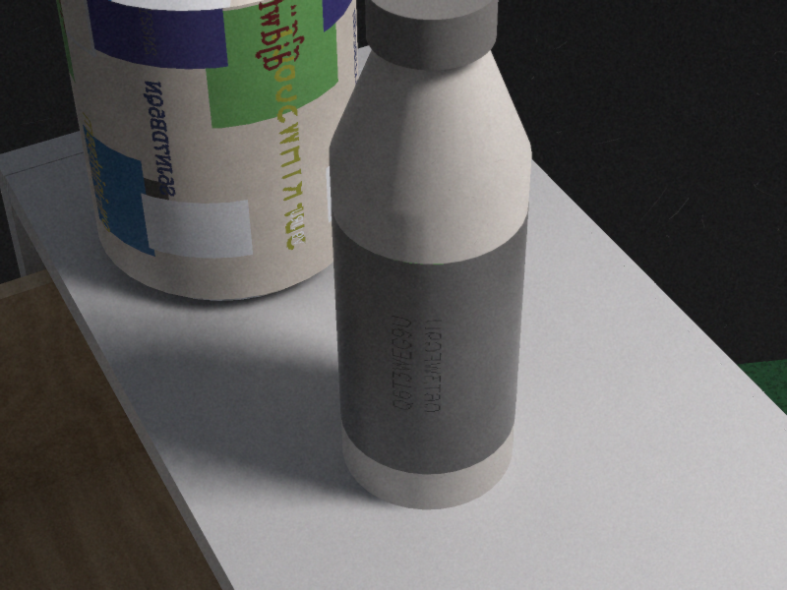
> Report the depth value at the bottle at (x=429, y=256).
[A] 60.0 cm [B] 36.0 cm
B
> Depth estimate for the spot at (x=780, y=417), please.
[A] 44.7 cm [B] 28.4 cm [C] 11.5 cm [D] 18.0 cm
A
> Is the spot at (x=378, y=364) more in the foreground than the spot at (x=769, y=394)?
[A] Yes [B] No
A
